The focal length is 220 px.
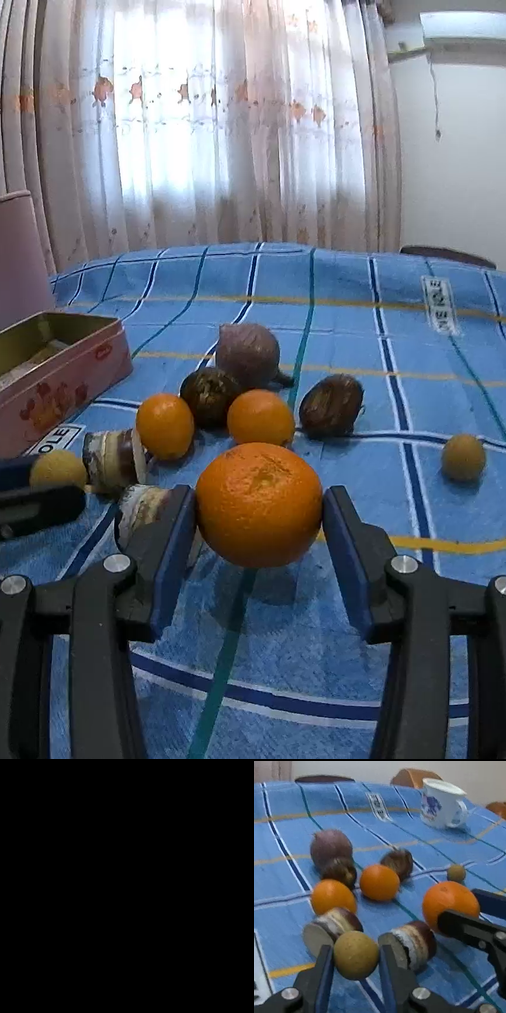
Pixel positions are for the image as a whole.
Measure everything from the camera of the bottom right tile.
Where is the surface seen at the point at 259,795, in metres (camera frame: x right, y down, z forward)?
(-0.229, -0.182, 0.358)

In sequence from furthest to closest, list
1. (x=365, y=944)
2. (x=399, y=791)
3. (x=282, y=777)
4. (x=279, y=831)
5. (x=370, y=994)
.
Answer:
(x=282, y=777) → (x=399, y=791) → (x=279, y=831) → (x=370, y=994) → (x=365, y=944)

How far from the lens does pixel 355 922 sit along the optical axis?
0.153m

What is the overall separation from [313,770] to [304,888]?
252.1 centimetres

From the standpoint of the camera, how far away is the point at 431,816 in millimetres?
469

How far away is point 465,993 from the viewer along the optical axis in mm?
146

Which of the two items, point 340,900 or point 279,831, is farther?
point 279,831

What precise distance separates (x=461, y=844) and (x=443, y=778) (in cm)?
236.7

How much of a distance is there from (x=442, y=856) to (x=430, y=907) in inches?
7.80

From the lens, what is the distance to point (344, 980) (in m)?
0.141

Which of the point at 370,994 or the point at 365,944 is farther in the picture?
the point at 370,994

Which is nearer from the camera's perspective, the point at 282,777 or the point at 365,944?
the point at 365,944

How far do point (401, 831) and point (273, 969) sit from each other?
332 mm

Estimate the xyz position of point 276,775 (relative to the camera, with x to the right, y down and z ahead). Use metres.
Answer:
(-1.006, -1.138, 1.840)

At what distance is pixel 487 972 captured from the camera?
0.163 metres

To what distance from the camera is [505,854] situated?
1.291 feet

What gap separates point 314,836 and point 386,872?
89mm

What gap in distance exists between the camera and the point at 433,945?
0.149 m

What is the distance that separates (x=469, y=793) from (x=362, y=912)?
2.788 m

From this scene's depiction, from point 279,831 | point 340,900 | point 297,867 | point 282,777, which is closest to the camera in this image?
point 340,900

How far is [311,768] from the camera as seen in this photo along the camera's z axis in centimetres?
220.9

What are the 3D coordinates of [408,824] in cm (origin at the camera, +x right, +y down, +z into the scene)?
(6.4, -13.5, 45.9)

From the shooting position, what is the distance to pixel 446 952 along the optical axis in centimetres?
17.7
